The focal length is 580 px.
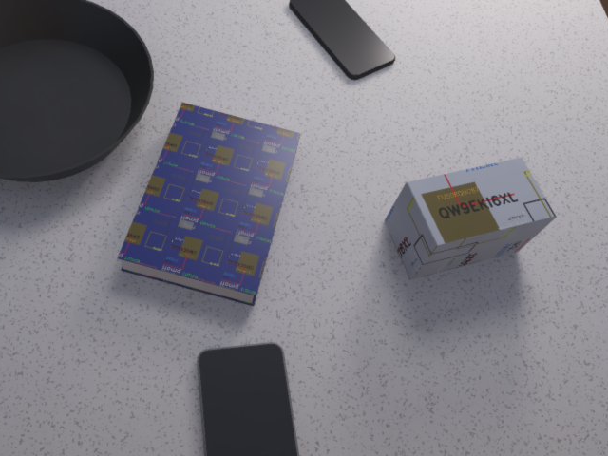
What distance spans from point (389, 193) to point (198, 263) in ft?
0.729

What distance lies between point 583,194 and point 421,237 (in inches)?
9.49

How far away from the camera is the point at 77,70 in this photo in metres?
0.627

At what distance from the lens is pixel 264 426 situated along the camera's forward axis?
48.0 centimetres

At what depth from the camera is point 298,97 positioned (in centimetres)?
66.2

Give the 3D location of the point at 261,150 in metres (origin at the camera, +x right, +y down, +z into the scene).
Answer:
(-0.043, -0.078, 0.587)

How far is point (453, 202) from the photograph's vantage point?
0.533m

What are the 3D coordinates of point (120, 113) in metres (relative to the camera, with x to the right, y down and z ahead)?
(-0.196, -0.122, 0.609)

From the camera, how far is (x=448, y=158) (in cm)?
65.4

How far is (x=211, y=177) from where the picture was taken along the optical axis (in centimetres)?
56.3

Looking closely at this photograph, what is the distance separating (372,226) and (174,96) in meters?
0.261

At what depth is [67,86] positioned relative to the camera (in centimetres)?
61.5

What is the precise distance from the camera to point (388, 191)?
24.41 inches

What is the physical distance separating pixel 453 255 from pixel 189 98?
0.327 m

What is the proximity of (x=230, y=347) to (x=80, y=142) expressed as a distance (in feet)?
0.869

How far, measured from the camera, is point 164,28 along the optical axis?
68.1 centimetres

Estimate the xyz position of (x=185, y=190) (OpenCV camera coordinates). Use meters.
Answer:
(-0.113, -0.036, 0.551)

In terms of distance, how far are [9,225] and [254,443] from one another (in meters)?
0.304
